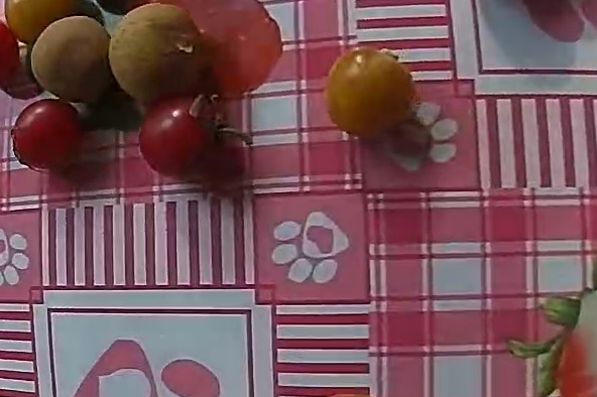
Is the width of the yellow-orange tomato near x=369, y=86 above 0.8 cm? Answer: Yes.
